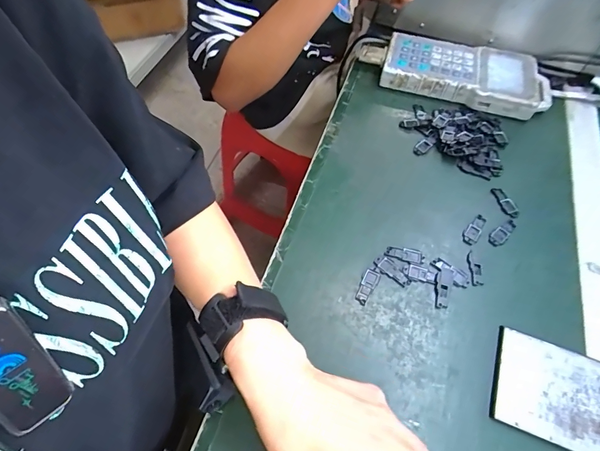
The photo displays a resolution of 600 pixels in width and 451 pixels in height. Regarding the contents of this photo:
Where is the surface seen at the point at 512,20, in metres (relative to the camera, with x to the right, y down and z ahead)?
(0.295, -0.284, 0.516)

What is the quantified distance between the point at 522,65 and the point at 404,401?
0.46 metres

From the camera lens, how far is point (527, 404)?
0.30 metres

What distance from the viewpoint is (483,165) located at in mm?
442

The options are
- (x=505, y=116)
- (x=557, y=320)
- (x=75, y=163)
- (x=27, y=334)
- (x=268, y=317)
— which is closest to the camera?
(x=27, y=334)

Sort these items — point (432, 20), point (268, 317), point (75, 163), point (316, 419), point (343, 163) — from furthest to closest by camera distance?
point (432, 20)
point (343, 163)
point (268, 317)
point (316, 419)
point (75, 163)

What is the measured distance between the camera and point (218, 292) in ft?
0.92

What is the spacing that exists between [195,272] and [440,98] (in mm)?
408

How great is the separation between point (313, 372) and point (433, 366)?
12.1cm

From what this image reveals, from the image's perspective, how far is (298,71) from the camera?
69.3 centimetres

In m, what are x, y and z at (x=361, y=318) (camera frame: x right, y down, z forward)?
(0.057, 0.086, 0.344)

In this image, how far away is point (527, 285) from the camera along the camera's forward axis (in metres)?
0.37

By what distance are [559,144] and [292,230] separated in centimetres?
34.2

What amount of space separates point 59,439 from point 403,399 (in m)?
0.24

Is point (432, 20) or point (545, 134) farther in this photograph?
point (432, 20)

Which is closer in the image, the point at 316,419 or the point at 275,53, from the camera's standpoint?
the point at 316,419

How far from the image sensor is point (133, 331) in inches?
8.39

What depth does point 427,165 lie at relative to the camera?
0.45 m

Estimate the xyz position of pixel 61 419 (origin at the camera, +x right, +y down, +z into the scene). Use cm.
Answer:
(-11.8, 9.6, 18.5)

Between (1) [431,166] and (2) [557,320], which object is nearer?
(2) [557,320]

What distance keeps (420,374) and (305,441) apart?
137mm

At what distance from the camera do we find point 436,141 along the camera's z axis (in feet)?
1.51

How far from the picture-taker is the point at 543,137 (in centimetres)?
46.0
